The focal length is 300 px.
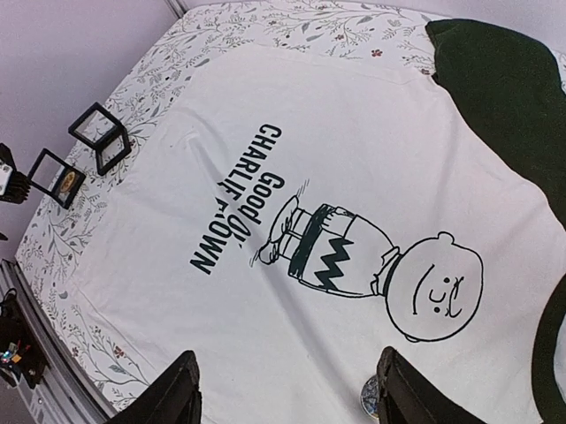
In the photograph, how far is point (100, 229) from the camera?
377mm

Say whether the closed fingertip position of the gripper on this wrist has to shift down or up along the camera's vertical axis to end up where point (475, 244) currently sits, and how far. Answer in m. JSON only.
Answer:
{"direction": "up", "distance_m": 0.023}

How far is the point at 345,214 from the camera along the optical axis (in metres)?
0.284

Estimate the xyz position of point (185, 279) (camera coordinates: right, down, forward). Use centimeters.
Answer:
(-10.6, 7.3, 30.5)

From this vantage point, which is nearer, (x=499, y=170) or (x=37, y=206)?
(x=499, y=170)

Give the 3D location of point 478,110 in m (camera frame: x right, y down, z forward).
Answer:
(0.219, -0.114, 0.281)

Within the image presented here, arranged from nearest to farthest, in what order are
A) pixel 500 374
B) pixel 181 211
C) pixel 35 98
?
pixel 500 374 < pixel 181 211 < pixel 35 98

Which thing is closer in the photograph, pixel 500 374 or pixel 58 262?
pixel 500 374

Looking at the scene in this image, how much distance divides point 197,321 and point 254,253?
0.299 ft

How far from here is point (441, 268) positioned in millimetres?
237

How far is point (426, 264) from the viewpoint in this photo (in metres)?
0.242

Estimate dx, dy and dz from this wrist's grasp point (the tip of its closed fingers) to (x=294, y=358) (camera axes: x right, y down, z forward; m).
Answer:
(0.008, 0.076, 0.150)

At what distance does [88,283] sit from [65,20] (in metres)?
0.517

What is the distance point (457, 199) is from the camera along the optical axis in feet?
0.838

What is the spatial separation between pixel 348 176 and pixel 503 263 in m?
0.176

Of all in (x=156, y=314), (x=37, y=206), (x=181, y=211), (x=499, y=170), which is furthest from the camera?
(x=37, y=206)

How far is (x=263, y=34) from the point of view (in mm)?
456

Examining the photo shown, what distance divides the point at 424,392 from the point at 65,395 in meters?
0.459

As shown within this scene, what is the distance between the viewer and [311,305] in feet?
0.849

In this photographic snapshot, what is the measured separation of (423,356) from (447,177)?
16.9 centimetres

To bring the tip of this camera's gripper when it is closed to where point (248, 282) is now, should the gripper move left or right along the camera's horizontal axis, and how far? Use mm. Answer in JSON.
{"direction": "left", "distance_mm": 35}

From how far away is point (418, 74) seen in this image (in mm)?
328

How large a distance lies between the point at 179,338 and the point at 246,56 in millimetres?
411

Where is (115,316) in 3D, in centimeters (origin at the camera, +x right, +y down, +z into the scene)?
(-20.6, 12.9, 31.3)

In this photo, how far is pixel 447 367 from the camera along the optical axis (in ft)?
0.661

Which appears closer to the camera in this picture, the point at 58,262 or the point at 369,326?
the point at 369,326

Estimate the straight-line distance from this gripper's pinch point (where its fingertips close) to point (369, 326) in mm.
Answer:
166
